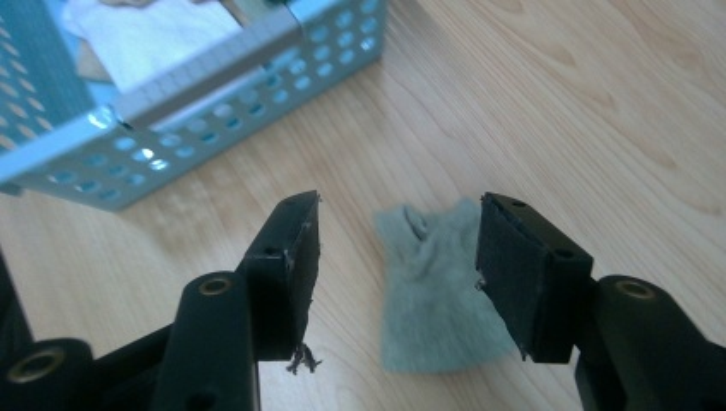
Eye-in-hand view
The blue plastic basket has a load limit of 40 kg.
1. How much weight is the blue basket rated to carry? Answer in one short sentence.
The blue basket is rated to carry 40 kg.
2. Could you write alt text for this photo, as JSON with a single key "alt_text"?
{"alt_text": "Open black gripper jaws above a small grey-green cloth item on a light wood-grain surface, with a blue plastic basket of fabric nearby."}
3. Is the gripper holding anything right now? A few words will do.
Nothing, its jaws are open
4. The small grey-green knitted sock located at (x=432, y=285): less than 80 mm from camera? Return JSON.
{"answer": false}
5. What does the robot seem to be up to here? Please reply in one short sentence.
It seems to be handling small fabric items, perhaps moving them into or out of a basket.
